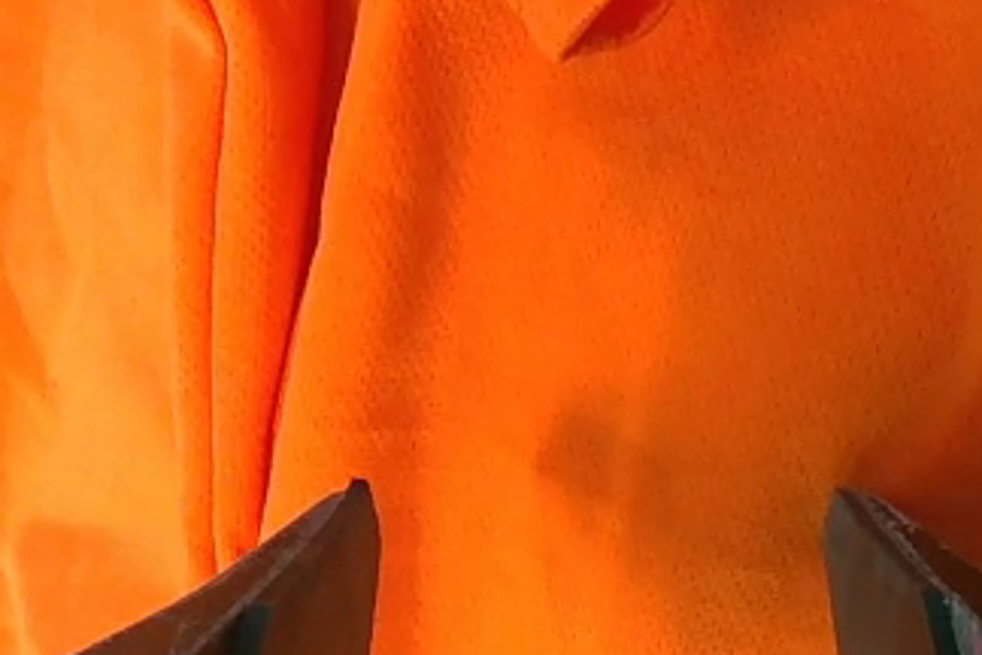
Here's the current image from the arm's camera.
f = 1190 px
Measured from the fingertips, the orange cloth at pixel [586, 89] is 2.2in away.
